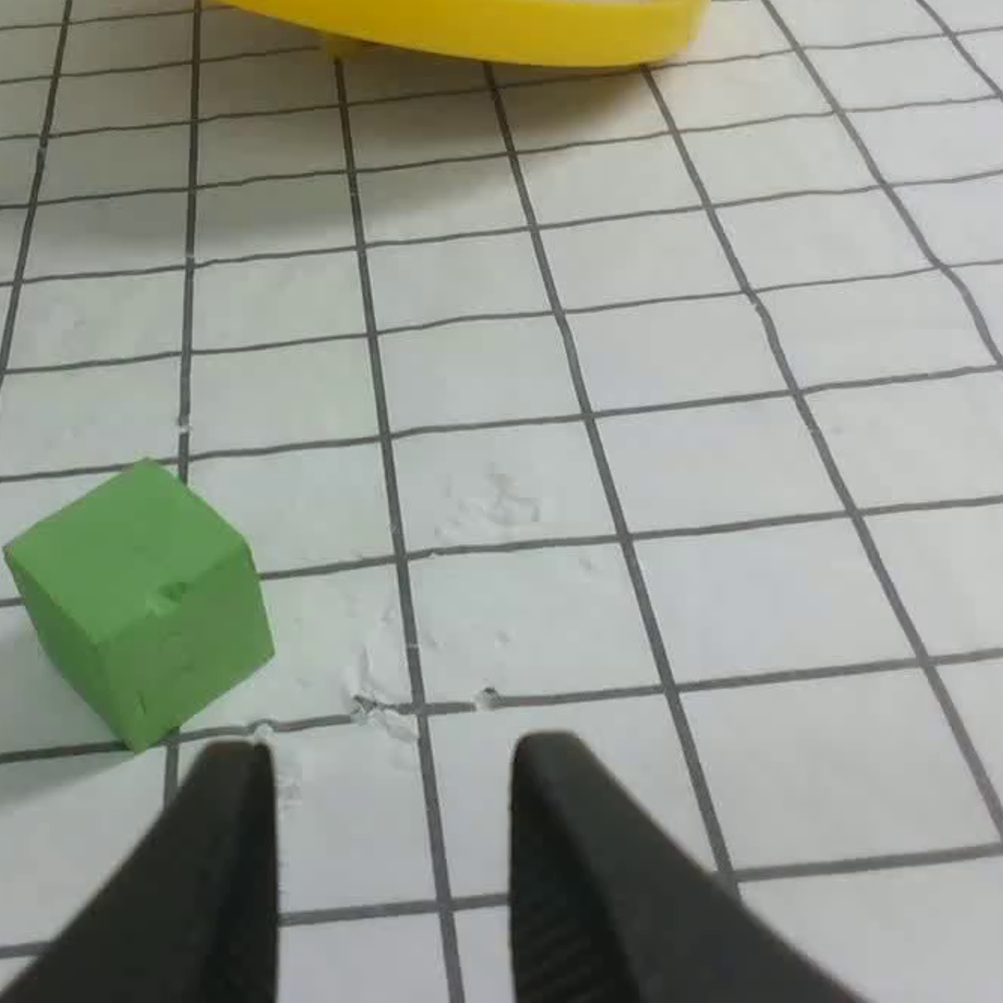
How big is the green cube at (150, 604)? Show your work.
Physical size ≈ 4.5 cm
Edge pixels: (74, 501), (219, 697)
Size in pixels = √((219 - 74)² + (697 - 501)²) = 244 px
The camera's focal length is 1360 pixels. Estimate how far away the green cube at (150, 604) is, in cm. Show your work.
Depth = focal length × physical size / size in pixels = 1360 × 4.5 / 244 = 25.1 cm
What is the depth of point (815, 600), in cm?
26.0
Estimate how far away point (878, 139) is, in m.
0.38
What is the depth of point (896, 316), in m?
0.32
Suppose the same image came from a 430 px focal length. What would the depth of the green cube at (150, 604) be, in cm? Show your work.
Depth = focal length × physical size / size in pixels = 430 × 4.5 / 244 = 7.9 cm
